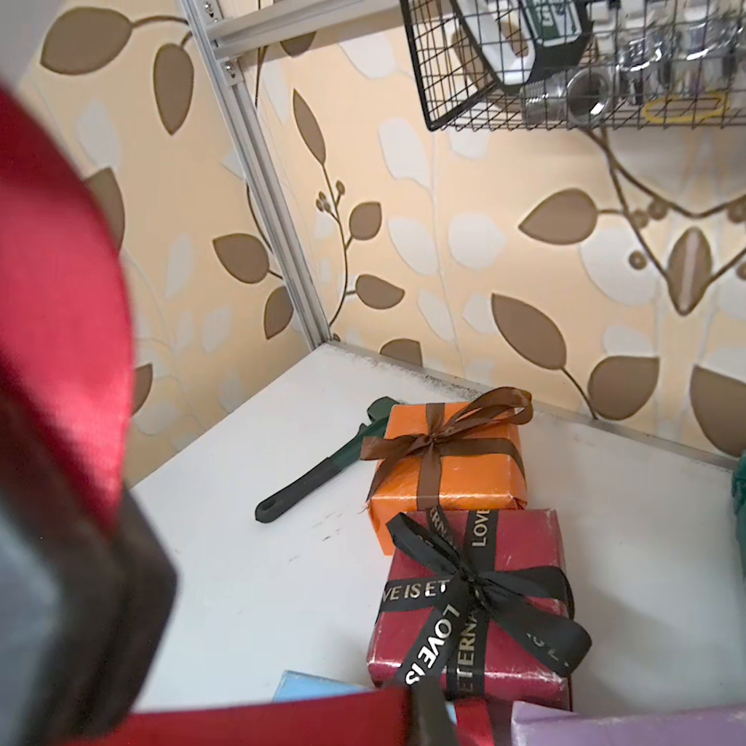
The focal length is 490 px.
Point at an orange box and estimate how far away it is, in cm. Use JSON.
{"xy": [449, 468], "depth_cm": 46.1}
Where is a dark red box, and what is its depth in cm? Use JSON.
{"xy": [480, 597], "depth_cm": 35.1}
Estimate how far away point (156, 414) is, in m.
0.766
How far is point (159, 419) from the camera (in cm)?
77.1
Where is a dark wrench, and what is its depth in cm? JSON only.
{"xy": [322, 468], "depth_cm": 60.8}
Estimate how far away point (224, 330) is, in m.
0.806
